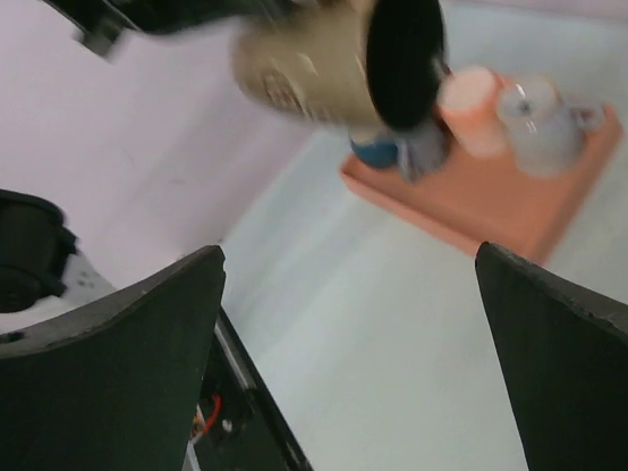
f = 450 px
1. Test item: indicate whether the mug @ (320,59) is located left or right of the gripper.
Left.
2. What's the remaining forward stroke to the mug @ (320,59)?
About 7.0cm.
